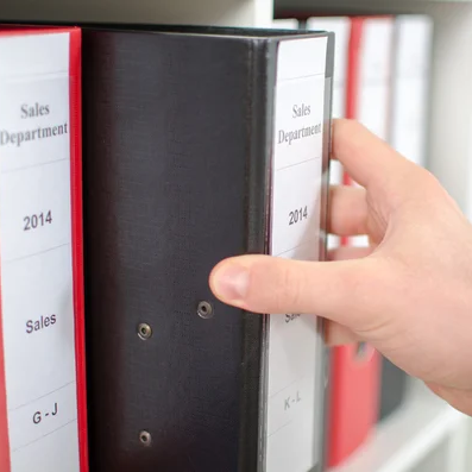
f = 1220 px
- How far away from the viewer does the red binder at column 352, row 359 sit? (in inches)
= 33.8
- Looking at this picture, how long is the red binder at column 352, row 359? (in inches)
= 12.4
